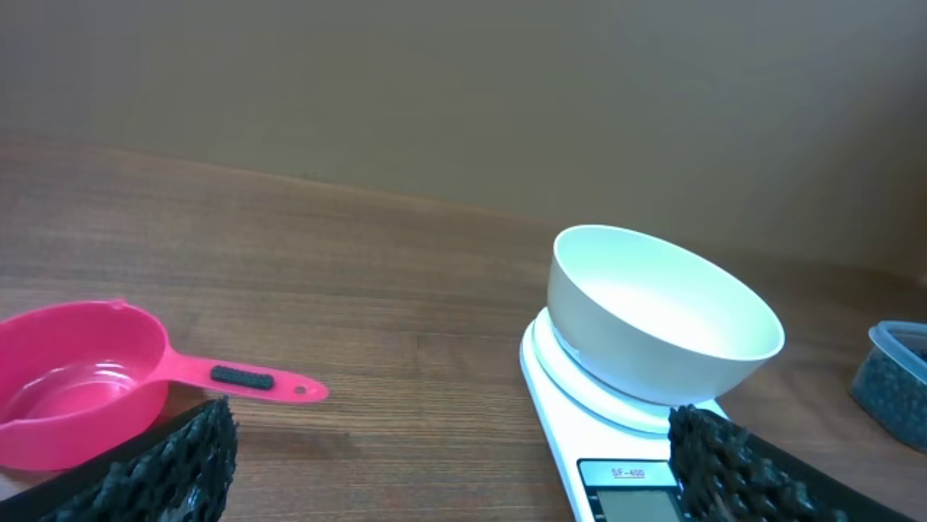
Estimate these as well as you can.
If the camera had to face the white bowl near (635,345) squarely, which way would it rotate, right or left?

right

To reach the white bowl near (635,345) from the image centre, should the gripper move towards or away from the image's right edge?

towards

